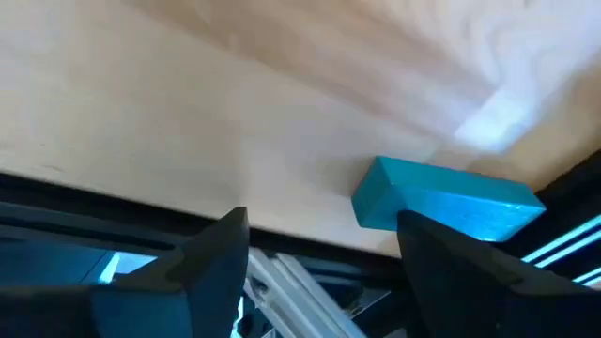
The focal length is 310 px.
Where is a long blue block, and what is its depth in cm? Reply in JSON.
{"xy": [485, 206], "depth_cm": 10.7}
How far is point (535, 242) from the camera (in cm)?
13.2
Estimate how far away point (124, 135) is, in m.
0.086
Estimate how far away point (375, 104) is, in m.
0.087
